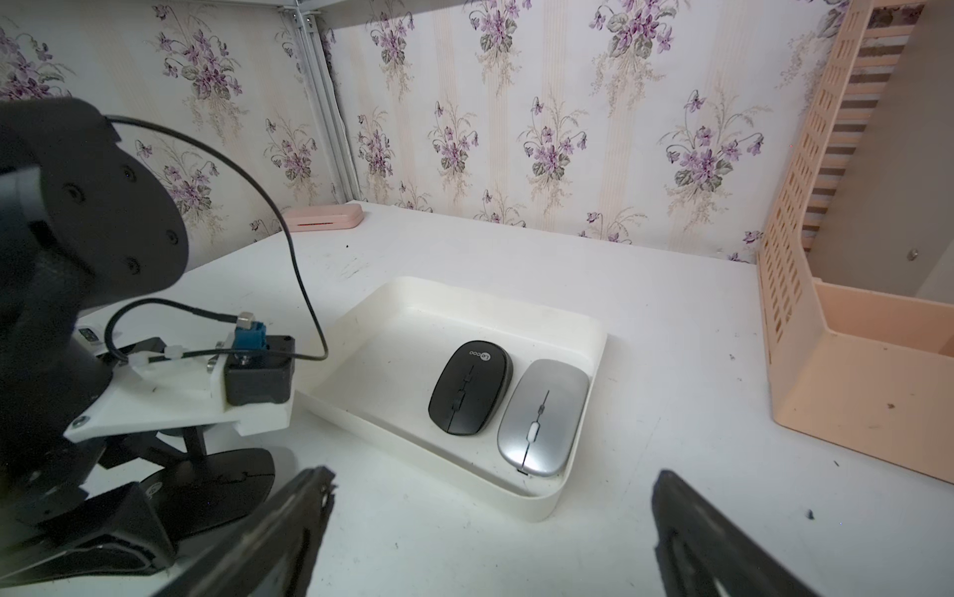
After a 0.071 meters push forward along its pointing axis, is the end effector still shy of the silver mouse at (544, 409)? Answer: yes
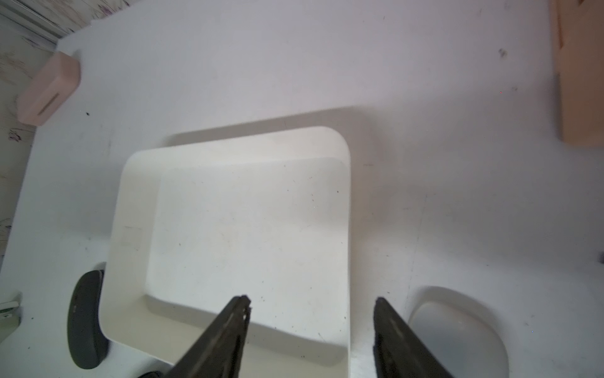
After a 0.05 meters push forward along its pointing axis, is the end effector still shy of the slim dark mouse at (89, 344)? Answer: yes
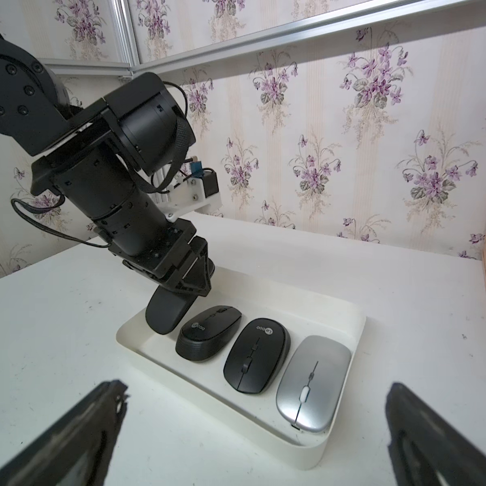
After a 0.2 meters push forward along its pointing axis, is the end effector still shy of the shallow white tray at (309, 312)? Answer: yes
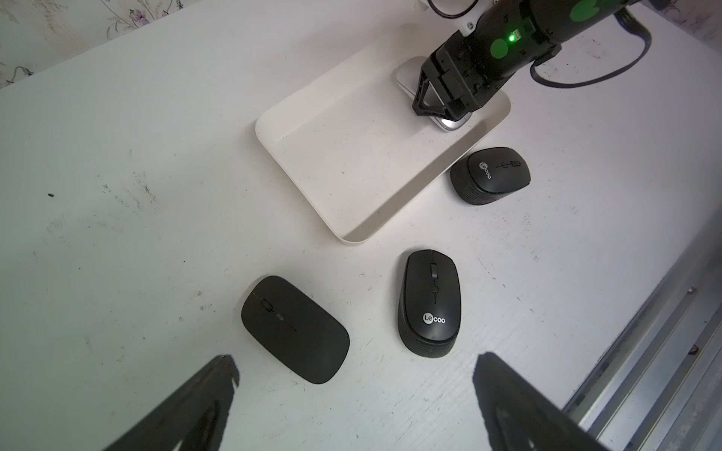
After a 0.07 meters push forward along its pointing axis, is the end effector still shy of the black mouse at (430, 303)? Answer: yes
